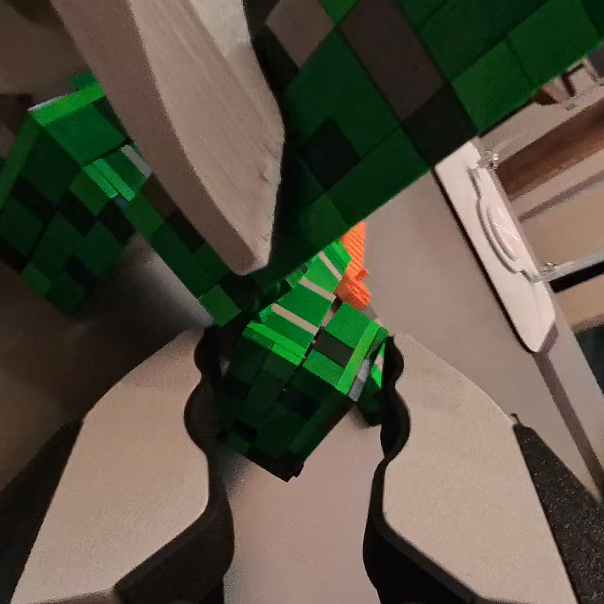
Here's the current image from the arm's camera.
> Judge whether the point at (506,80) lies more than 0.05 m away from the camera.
Yes
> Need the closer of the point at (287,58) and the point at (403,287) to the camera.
The point at (287,58)
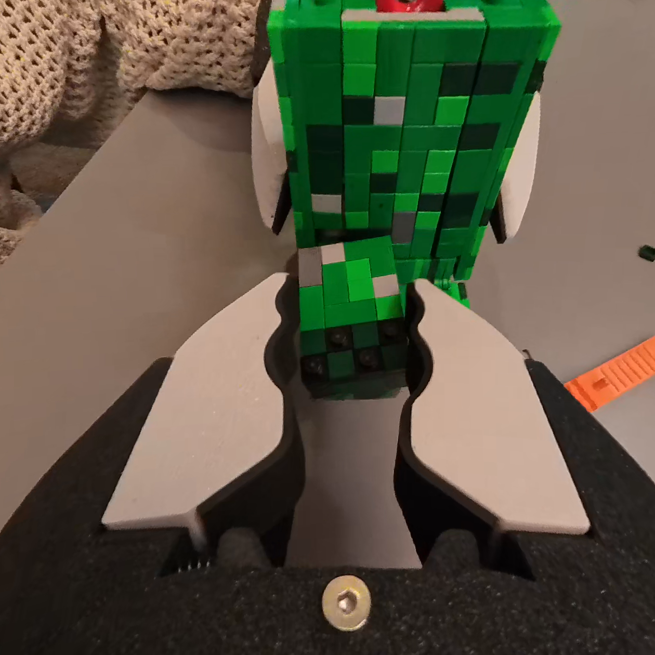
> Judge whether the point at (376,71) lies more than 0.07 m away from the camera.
Yes
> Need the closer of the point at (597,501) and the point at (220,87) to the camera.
The point at (597,501)
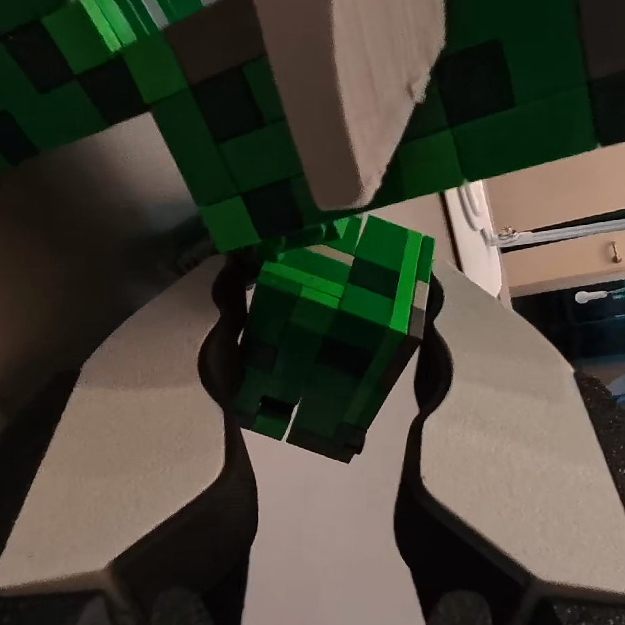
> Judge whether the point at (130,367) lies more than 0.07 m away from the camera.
Yes
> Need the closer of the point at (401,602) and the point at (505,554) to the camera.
The point at (505,554)
